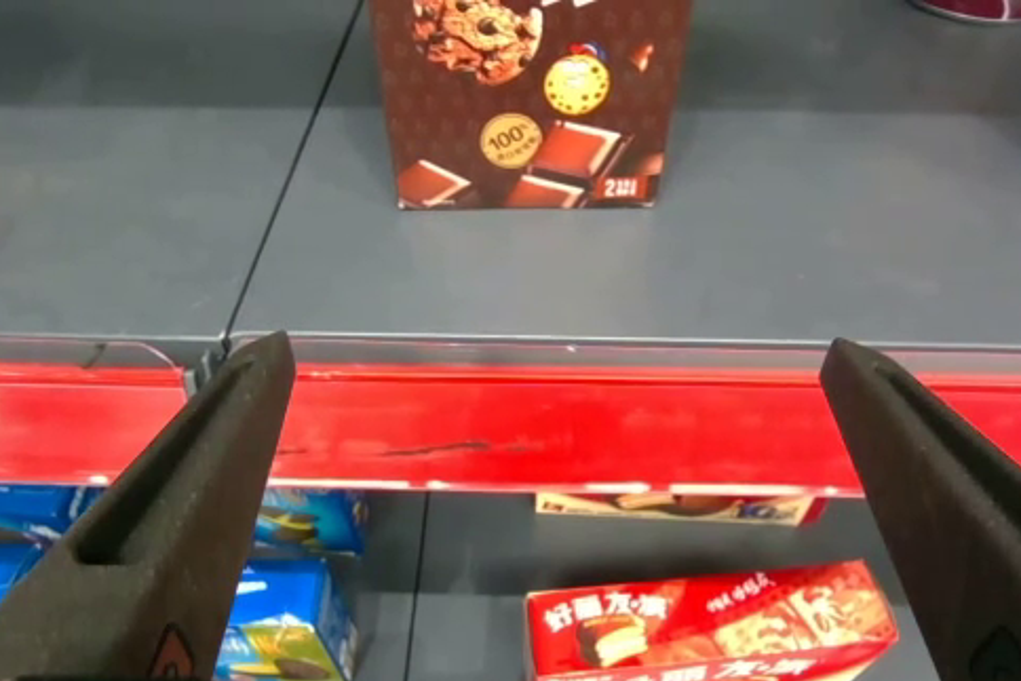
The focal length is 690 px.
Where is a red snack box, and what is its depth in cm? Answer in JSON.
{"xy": [707, 631], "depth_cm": 46.8}
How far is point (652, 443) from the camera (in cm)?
21.9
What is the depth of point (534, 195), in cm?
24.4
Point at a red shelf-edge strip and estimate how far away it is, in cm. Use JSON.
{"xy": [538, 431], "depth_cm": 21.9}
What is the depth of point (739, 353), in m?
0.21
